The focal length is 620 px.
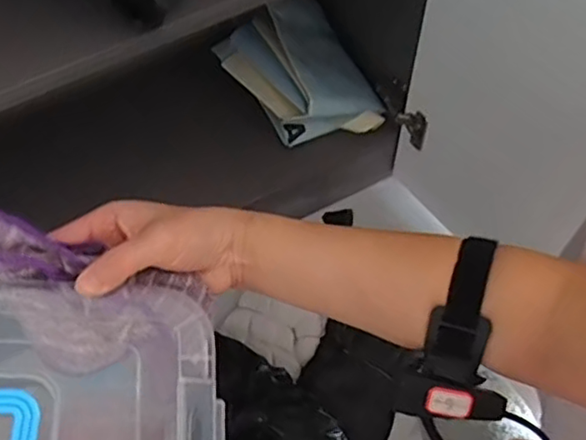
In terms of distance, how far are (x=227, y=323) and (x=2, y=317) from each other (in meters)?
0.395

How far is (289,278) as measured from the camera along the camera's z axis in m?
0.415

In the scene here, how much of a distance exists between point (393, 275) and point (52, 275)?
0.216 m

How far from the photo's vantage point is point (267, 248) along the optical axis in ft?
1.358

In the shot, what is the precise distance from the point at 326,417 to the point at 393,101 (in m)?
0.413

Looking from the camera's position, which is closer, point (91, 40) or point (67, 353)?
point (67, 353)

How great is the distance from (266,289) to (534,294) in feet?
0.564

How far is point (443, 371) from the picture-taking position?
1.311 feet

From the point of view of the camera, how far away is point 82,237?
409mm

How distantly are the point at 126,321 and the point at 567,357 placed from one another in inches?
10.20

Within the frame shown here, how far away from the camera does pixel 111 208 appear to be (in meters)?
0.412

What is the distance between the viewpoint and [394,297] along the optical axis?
0.395m

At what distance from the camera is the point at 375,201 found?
2.970 feet

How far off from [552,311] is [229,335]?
1.537ft

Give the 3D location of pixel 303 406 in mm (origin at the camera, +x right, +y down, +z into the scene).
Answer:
(12, 207, 671)

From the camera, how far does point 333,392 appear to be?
748mm

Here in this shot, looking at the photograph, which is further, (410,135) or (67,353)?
(410,135)

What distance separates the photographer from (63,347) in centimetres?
36.8

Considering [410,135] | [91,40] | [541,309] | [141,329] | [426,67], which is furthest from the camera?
[410,135]

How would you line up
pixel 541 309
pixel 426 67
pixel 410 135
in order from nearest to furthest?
pixel 541 309, pixel 426 67, pixel 410 135

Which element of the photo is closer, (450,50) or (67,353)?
(67,353)

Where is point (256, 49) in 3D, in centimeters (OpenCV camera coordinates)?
(-4.8, -21.6, 81.3)

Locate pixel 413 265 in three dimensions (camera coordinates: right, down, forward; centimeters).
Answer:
(7.7, 3.0, 39.8)
